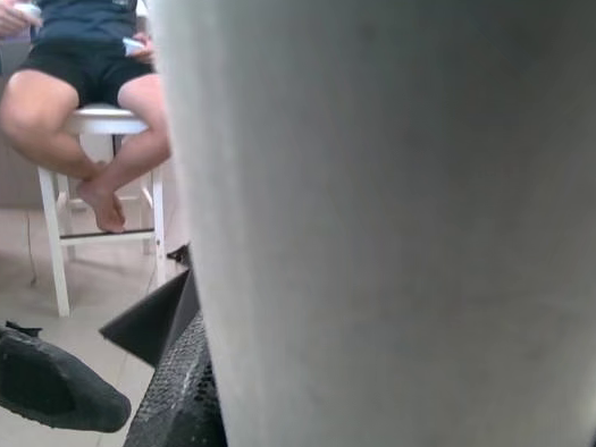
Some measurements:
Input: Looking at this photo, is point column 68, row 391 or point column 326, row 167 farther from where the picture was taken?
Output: point column 68, row 391
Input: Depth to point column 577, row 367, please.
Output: 0.056m
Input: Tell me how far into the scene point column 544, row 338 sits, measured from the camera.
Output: 0.053m
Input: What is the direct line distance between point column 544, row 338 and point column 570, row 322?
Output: 0.004m
